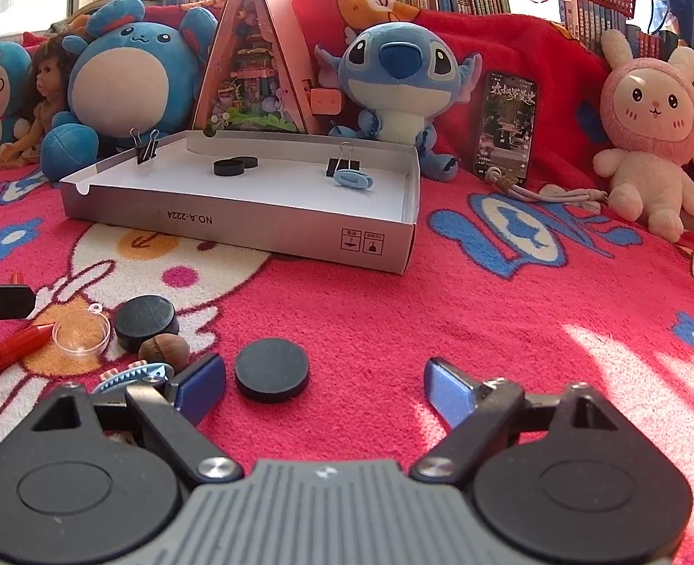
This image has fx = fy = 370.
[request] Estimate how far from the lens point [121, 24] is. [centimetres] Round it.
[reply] That's 37 centimetres.
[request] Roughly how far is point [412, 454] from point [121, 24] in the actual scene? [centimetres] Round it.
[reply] About 60 centimetres apart.
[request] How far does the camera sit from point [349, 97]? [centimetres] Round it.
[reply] Estimated at 43 centimetres.
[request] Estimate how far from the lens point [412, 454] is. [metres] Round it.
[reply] 0.13 metres, roughly.
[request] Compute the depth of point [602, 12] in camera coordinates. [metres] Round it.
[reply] Approximately 0.38 metres.
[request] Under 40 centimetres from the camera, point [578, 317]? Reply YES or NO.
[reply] YES.
